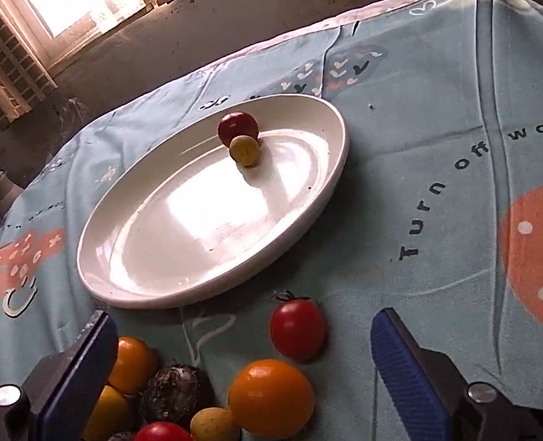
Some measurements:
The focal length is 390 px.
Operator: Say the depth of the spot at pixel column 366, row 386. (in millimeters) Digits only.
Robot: 166
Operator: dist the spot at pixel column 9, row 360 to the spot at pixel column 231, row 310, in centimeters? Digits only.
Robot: 24.9
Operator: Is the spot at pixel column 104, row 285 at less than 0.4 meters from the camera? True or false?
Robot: true
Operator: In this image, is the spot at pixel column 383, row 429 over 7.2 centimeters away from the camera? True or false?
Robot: true
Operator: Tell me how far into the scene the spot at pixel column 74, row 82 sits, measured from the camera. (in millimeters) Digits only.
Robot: 1184
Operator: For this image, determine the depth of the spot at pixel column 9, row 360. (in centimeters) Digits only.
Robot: 30.2
